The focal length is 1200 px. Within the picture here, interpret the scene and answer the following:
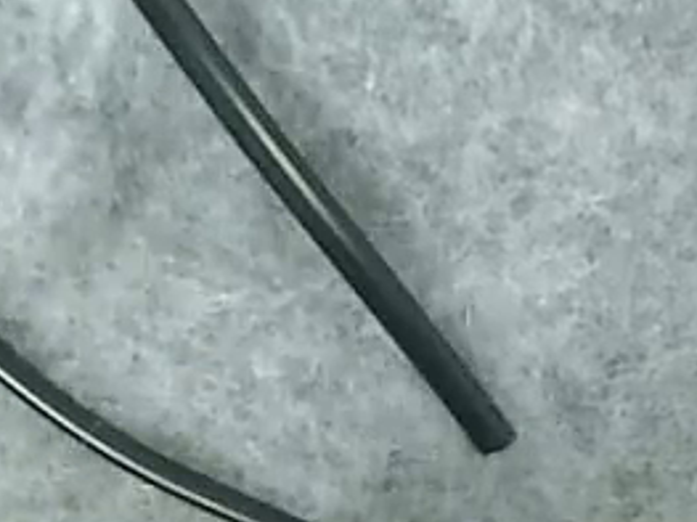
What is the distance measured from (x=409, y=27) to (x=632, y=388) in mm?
54

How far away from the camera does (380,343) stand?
0.151 meters

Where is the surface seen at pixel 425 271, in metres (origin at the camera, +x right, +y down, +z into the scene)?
(0.010, 0.001, 0.153)

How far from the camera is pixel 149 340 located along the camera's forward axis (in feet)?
0.493

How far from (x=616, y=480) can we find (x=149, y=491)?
59mm

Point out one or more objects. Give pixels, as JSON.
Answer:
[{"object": "thicker black cord", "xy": [266, 147]}]

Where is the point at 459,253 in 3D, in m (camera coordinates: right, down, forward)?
(0.014, -0.001, 0.153)

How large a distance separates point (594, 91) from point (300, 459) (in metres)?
0.061

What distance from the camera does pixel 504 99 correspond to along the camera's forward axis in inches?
6.14

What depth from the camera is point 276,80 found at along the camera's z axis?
0.155 metres

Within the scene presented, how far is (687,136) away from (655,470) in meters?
0.043

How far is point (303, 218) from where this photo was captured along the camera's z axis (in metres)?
0.150

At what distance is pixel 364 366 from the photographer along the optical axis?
151 mm

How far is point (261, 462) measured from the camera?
0.149 meters

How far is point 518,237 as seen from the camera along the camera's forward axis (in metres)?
0.154
